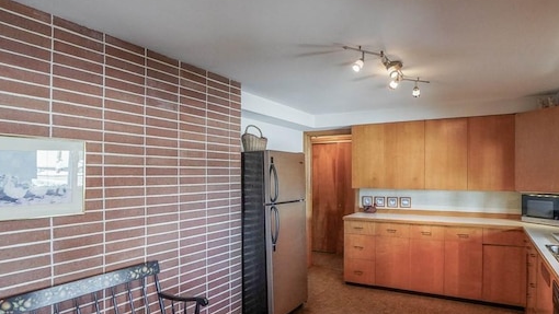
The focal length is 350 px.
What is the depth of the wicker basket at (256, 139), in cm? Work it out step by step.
Endpoints: (254, 124), (254, 151)
Physical span ≈ 27.1 cm
Span in pixels = 151 − 124 = 27 px
Distance = focal length × physical span ÷ span in pixels = 350 × 27.1 ÷ 27 = 351.3 cm
